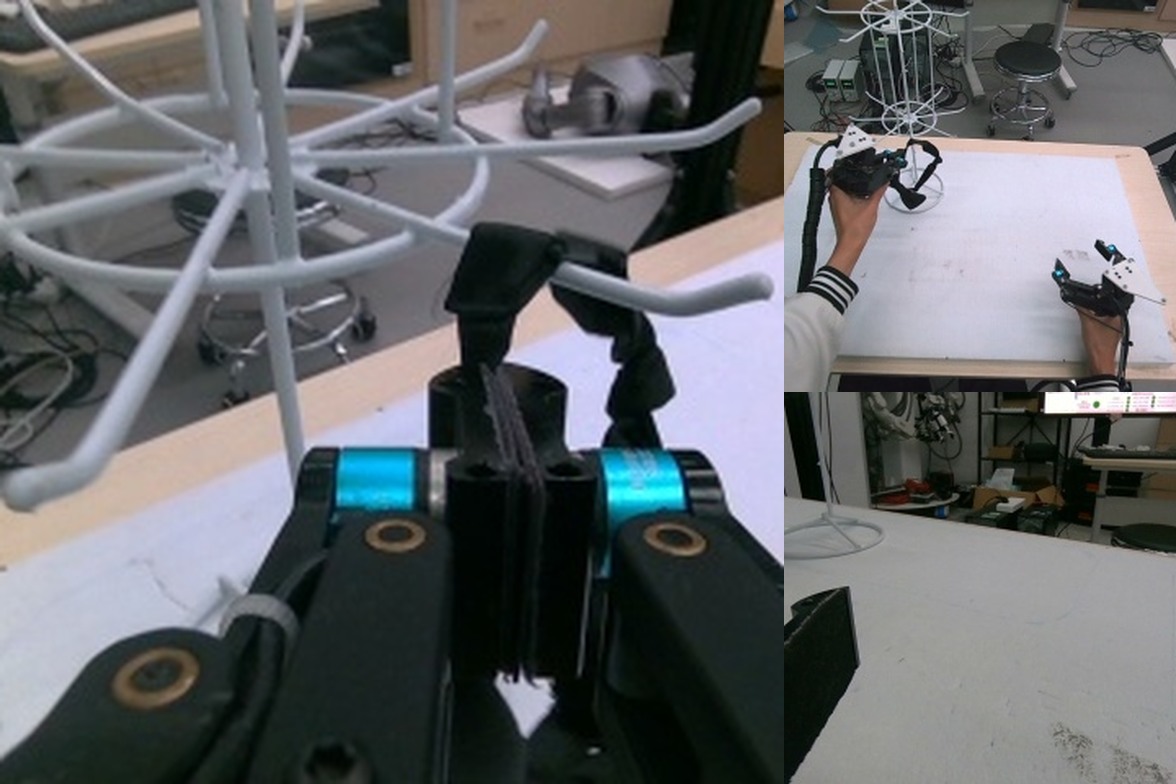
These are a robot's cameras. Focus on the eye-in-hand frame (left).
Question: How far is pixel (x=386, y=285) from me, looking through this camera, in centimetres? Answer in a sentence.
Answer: Relative to the camera, pixel (x=386, y=285) sits at a depth of 188.4 centimetres.

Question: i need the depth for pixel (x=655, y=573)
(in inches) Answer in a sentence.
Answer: From the viewpoint of this photo, pixel (x=655, y=573) is 2.6 inches away.

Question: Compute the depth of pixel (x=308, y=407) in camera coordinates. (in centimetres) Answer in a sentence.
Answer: The depth of pixel (x=308, y=407) is 43.2 centimetres.

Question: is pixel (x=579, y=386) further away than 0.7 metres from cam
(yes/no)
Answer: no

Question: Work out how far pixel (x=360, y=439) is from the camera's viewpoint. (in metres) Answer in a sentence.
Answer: Pixel (x=360, y=439) appears at a camera distance of 0.383 metres.

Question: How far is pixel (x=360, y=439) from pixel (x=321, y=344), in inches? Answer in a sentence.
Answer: In the real scene, pixel (x=360, y=439) and pixel (x=321, y=344) are separated by 49.5 inches, point to point.

